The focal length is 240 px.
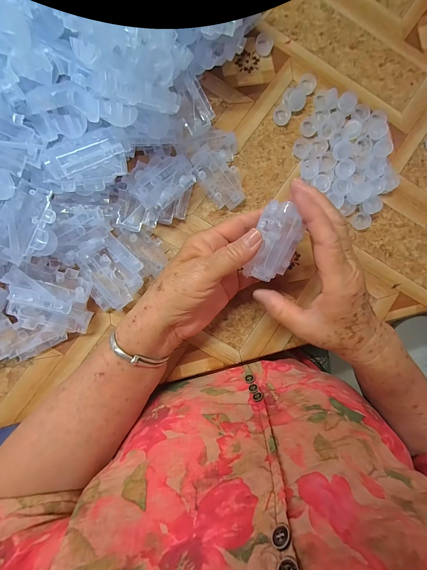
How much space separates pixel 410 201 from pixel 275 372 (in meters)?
0.277

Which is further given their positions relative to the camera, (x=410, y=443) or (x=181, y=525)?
(x=410, y=443)

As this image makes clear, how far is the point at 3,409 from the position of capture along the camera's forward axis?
0.822 ft

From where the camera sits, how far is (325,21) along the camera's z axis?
11.97 inches

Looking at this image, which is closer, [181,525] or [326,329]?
[181,525]

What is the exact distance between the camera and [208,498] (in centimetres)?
16.8

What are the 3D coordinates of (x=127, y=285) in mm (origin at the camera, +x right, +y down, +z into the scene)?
(-89, 0, 250)

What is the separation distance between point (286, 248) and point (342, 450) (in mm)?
167

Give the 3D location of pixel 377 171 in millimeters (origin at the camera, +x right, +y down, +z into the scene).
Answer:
(198, -137, 292)

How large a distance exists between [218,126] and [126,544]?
375 millimetres

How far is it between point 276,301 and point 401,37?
0.401 m

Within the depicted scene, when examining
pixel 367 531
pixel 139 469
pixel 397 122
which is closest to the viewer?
pixel 367 531

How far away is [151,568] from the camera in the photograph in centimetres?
13.9

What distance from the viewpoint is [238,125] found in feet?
0.942

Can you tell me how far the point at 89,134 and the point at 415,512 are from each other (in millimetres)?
352

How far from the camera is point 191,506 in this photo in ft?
0.546

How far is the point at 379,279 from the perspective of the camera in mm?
296

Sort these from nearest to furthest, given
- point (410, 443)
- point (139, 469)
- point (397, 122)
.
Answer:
point (139, 469) < point (410, 443) < point (397, 122)

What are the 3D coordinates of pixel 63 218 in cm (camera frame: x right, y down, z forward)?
(-14.4, -6.4, 23.3)

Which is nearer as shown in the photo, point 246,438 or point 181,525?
point 181,525

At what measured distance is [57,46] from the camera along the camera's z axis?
0.615ft

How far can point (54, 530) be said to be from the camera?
166 millimetres

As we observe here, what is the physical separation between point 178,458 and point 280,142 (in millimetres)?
344
